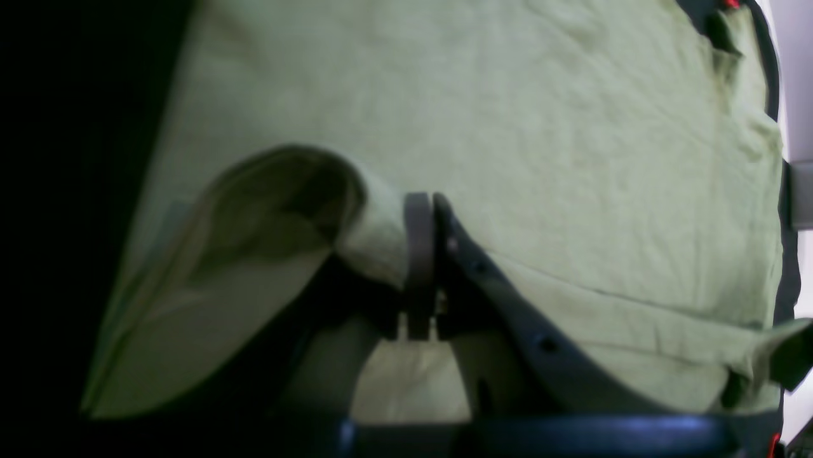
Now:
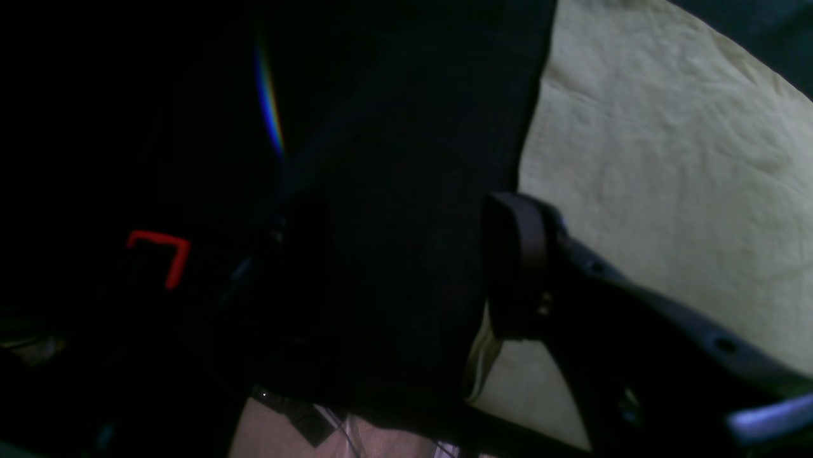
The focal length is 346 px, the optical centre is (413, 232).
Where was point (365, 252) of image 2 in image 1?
out of view
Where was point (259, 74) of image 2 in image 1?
out of view
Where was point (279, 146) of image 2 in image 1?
out of view
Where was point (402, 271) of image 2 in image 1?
out of view
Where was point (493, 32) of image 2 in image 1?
out of view
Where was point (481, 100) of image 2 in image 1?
out of view
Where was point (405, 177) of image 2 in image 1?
out of view
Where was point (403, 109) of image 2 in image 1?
out of view
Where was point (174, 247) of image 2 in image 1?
out of view
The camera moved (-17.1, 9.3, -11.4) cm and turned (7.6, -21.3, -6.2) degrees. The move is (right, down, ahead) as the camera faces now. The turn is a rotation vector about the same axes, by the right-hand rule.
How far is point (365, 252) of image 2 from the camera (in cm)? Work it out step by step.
Match in image 1: out of view, so can't triangulate
Depth ≈ 22.3 cm
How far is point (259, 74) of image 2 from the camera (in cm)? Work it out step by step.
Match in image 1: out of view, so can't triangulate
Depth ≈ 23.4 cm
